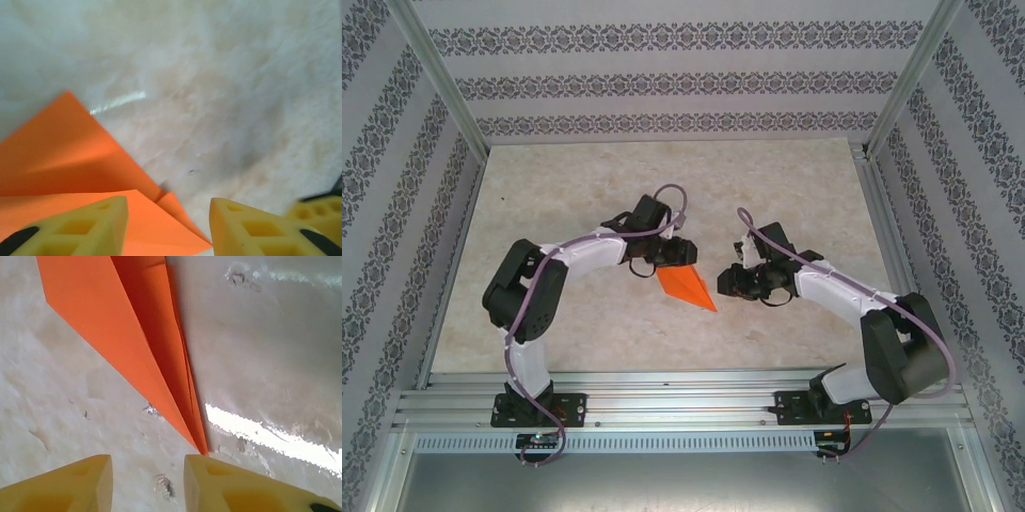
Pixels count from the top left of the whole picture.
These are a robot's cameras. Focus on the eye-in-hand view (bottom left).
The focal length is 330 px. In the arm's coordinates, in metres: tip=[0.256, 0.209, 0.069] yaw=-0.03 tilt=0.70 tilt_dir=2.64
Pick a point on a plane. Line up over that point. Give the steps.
Plane: at (105, 286)
Spot straight below the gripper: (232, 410)
Gap right in the picture ≈ -0.072 m
Gap up in the picture ≈ 0.054 m
Picture right, in the arm's axes = (cos(yaw), sin(yaw)) = (cos(-0.03), sin(-0.03)) = (1.000, -0.030)
Picture up, in the arm's axes = (-sin(yaw), cos(yaw)) = (0.030, 1.000)
Move = gap right · picture right + gap up · picture up = -0.072 · (1.000, -0.030) + 0.054 · (0.030, 1.000) = (-0.070, 0.056) m
Goal = tip + move = (0.256, 0.209) + (-0.070, 0.056) = (0.186, 0.265) m
Length of the move = √((-0.070)² + 0.056²) = 0.090 m
Lined up to begin with (within 0.02 m)? 0.090 ≥ 0.02, so no
